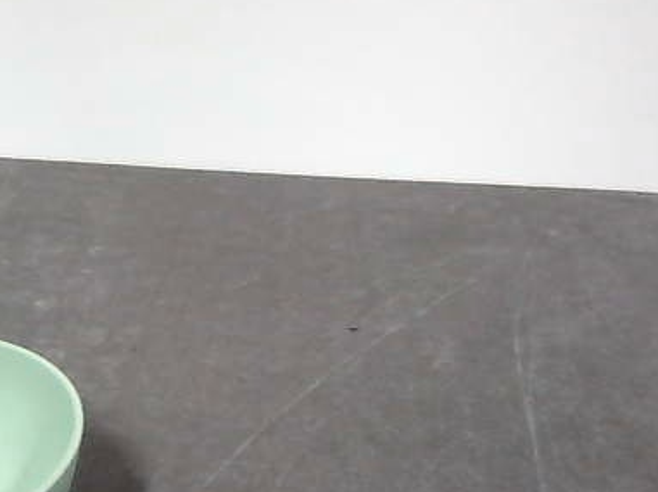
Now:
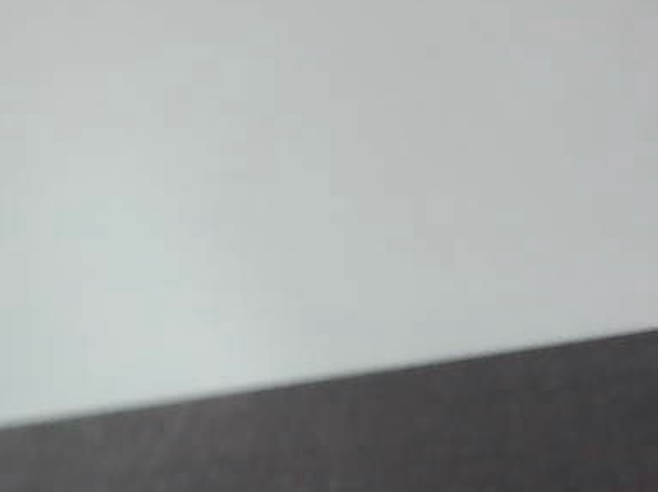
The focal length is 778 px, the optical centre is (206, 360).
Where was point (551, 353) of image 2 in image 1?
[334, 182]
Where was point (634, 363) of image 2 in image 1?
[407, 202]
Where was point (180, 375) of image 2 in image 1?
out of view
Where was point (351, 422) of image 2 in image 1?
[125, 202]
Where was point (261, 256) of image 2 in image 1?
out of view
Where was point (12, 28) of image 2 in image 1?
out of view
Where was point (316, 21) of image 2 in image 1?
out of view
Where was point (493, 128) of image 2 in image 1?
out of view
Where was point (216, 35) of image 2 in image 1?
out of view
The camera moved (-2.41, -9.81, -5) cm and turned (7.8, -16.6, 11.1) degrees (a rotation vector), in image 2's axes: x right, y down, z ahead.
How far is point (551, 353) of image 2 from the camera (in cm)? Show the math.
In image 1: (334, 182)
Lens distortion: small
Corrected for the turn = (334, 182) rotated by (-7.8, 16.6, -11.1) degrees = (546, 235)
Disparity in y = 235 - 353 = -118 px
Pixels from centre = 235 - 360 = -125 px
Depth = (focal length · move down - pixels from centre · move ahead) / disparity = (778 · (-9.81) - (-125) · (-5)) / (-118) = (-7632.18 - 625) / (-118) = -8257.18 / (-118) = 70.0 cm
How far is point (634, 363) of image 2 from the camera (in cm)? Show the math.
In image 1: (407, 202)
Lens distortion: small
Corrected for the turn = (407, 202) rotated by (-7.8, 16.6, -11.1) degrees = (636, 235)
Disparity in y = 235 - 363 = -128 px
Pixels from centre = 235 - 360 = -125 px
Depth = (focal length · move down - pixels from centre · move ahead) / disparity = (778 · (-9.81) - (-125) · (-5)) / (-128) = (-7632.18 - 625) / (-128) = -8257.18 / (-128) = 64.5 cm
